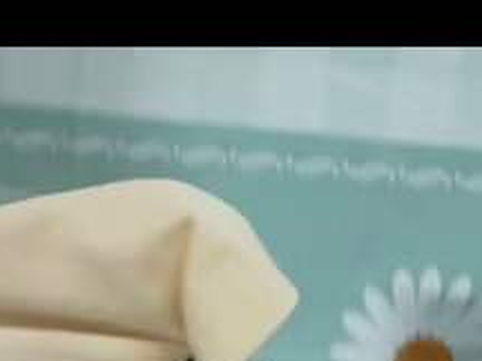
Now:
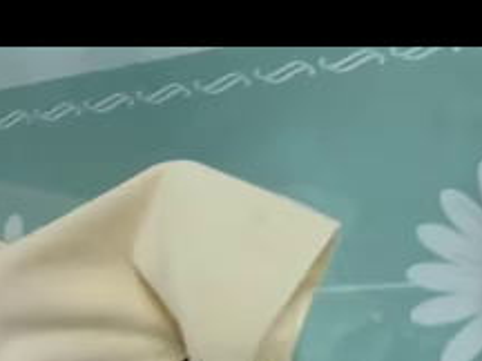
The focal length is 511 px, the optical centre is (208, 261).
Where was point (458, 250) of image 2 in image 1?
[372, 337]
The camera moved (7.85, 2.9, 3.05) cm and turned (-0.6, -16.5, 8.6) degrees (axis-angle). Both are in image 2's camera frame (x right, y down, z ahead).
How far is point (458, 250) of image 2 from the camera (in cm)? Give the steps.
In image 1: (372, 337)
Lens distortion: small
Corrected for the turn = (372, 337) rotated by (0.6, 16.5, -8.6) degrees = (567, 301)
Parallax in x = 567 - 458 = 109 px
Pixels from centre = 567 - 208 = 359 px
Depth = (focal length × move right - pixels from centre × move ahead) / parallax = (511 × 7.85 - 359 × 3.05) / 109 = (4011.35 - 1094.95) / 109 = 2916.4 / 109 = 26.8 cm
